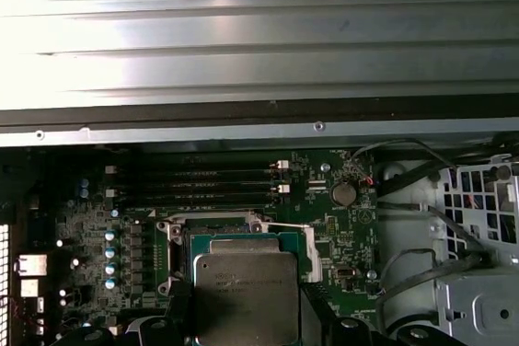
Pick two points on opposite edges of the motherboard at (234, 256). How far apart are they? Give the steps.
True size ≈ 27.9 cm
Opposite edges: (60, 258), (377, 256)
Size in pixels = √((377 - 60)² + (258 - 256)²) = 317 px
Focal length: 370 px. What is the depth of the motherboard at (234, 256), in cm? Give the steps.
Depth = focal length · true size / size in pixels = 370 · 27.9 / 317 = 32.6 cm
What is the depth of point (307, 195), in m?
0.322
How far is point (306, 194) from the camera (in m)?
0.322
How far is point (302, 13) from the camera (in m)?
0.343
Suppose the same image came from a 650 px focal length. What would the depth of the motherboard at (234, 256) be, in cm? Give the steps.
Depth = focal length · true size / size in pixels = 650 · 27.9 / 317 = 57.2 cm
